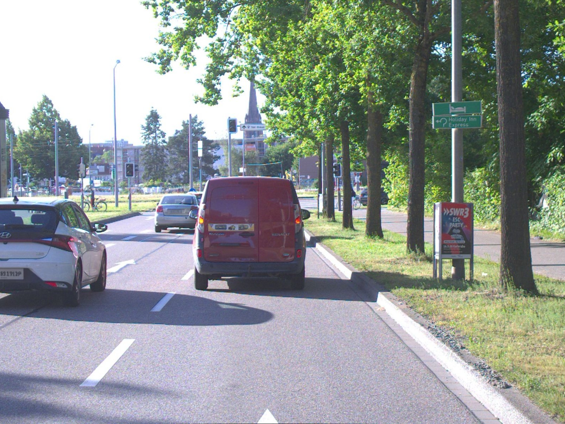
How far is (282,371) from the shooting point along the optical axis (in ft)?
34.1

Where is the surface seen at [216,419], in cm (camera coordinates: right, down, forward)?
(-45, 140, 820)

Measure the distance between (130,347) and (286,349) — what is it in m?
1.55

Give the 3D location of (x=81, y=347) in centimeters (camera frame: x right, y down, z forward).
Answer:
(-196, 132, 1182)

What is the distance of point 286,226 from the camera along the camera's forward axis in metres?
18.1

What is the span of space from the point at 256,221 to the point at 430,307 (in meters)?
4.66

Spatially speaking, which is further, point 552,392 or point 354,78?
point 354,78

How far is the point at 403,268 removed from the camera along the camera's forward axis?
2191 cm

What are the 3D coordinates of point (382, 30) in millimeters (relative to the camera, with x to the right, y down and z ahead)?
(2232, -4012, 27008)

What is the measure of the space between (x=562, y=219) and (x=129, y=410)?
90.1 feet

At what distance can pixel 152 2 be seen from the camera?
32101 millimetres

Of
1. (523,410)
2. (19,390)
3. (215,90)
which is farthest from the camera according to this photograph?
(215,90)

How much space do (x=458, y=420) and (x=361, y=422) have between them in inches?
26.7

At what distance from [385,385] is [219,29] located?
77.5ft

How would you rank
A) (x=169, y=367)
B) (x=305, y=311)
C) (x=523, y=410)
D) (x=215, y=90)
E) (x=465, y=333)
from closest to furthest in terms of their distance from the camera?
(x=523, y=410), (x=169, y=367), (x=465, y=333), (x=305, y=311), (x=215, y=90)

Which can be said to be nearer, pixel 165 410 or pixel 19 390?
pixel 165 410

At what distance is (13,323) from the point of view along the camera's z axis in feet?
45.7

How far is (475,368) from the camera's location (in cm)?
963

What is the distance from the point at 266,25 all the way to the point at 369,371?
23.3 m

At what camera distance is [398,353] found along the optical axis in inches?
454

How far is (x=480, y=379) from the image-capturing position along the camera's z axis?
30.6 feet

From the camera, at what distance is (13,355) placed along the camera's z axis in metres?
11.3

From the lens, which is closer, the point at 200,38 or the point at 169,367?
the point at 169,367
